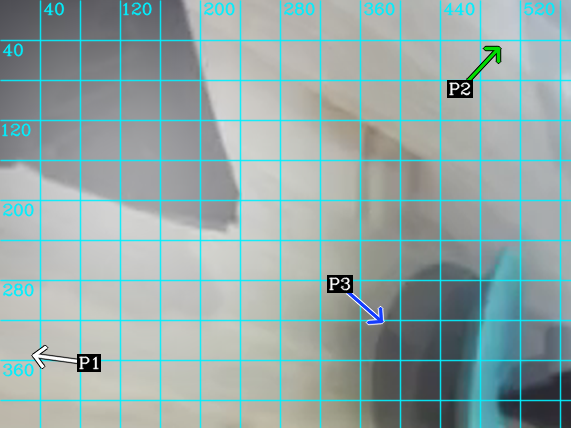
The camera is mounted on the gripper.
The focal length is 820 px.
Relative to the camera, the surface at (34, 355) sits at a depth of 261 mm.
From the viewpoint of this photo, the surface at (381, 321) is 359 mm away.
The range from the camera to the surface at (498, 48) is 454 mm.
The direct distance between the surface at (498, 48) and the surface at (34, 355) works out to 305 mm.
